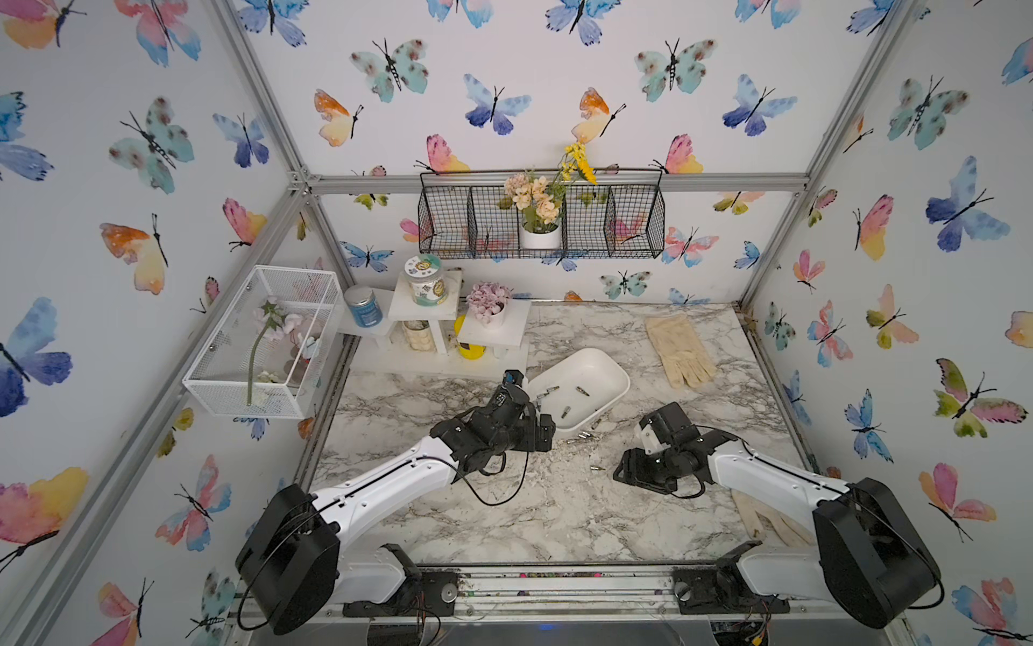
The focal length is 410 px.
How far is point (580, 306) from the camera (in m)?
1.248
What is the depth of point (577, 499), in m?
0.869
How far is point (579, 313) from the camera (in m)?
1.222
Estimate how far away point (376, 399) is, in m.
1.025
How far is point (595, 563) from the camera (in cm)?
80.2
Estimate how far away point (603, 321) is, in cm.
119.7
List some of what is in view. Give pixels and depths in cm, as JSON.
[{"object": "yellow plastic bottle", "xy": [470, 352], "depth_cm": 105.2}, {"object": "cream bubble pot with succulent", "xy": [418, 334], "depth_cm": 105.2}, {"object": "white pot pink flowers", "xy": [488, 300], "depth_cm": 88.5}, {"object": "white tiered wooden shelf", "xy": [445, 341], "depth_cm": 107.0}, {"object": "blue can", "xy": [366, 310], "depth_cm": 92.1}, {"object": "green lidded jar", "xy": [428, 284], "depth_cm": 85.9}]
